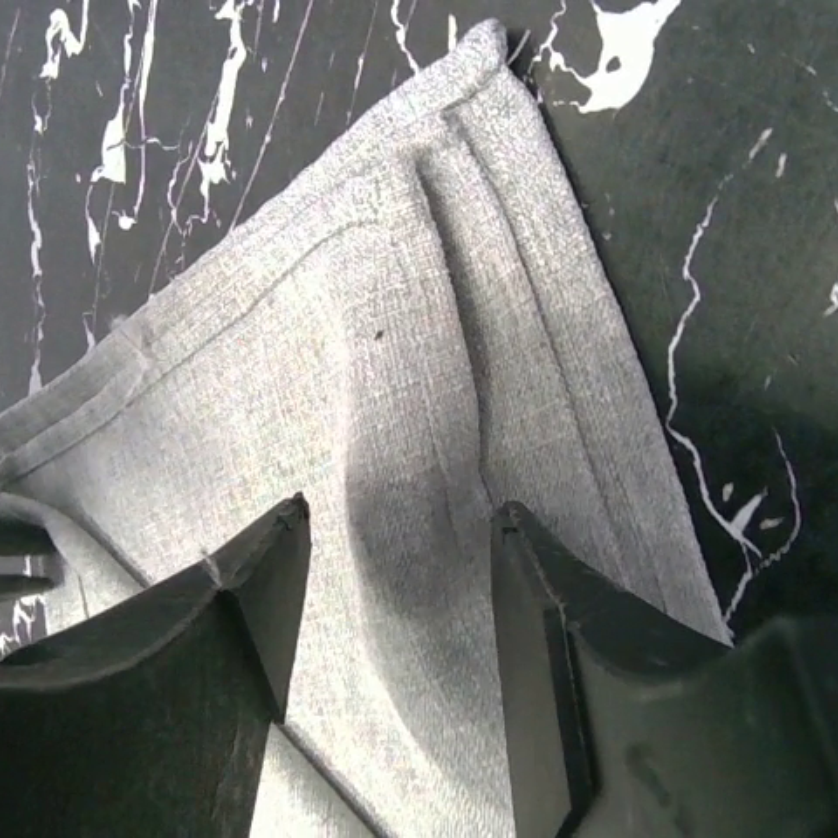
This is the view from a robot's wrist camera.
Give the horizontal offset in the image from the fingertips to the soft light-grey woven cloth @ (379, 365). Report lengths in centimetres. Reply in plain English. Best guess: 0.3 cm left.
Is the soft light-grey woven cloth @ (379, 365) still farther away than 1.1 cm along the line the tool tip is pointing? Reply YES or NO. YES
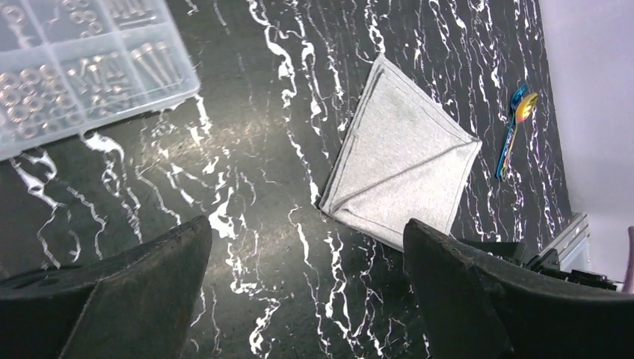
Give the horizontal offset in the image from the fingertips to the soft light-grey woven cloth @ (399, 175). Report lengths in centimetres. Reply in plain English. Best guess: 13.8 cm right.
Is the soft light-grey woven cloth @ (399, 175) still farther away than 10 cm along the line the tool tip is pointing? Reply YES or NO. YES
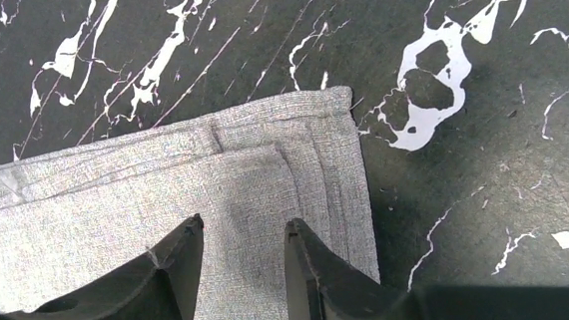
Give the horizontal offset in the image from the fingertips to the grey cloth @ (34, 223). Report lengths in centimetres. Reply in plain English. Best guess: 10.5 cm left.
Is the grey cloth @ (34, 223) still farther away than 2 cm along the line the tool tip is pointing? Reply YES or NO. YES
